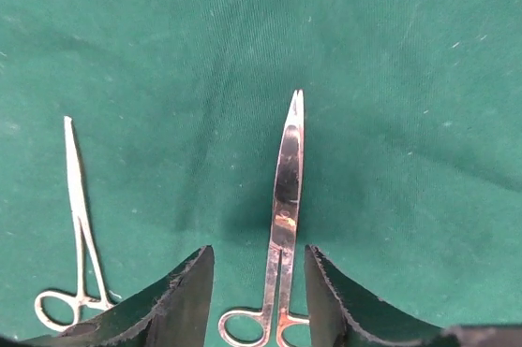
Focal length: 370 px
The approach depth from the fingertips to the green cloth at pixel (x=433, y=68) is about 1 inch.
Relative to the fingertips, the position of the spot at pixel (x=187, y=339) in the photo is lower.
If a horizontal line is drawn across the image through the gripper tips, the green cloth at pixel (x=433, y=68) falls above it.
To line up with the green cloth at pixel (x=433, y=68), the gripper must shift right.
